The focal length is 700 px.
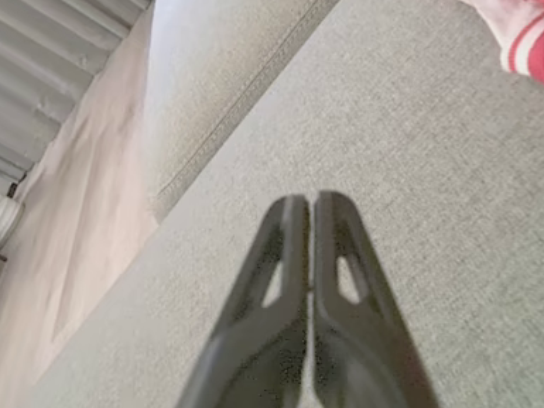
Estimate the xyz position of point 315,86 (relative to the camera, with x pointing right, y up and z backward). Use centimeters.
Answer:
(2.3, 6.1, -35.8)

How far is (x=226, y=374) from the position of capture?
7.4cm

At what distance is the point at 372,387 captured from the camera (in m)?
0.07

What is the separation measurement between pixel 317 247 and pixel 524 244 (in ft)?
0.38

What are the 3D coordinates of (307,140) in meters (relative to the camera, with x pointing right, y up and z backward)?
(0.017, 0.030, -0.327)

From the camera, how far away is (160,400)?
0.31 meters

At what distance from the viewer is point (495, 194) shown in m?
0.21

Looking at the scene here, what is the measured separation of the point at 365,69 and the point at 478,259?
0.468 ft

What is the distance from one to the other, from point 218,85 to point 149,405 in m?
0.38

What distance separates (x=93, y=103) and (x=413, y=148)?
130.61 inches

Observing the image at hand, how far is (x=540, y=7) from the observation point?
213mm

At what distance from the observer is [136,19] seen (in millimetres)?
3680

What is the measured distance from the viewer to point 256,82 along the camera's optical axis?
618mm

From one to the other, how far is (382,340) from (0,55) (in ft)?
13.16

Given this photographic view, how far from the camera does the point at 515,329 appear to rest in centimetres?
17.9

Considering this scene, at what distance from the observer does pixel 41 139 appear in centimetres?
399.6

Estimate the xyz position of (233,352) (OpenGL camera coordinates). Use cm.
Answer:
(-0.4, -1.6, -7.7)
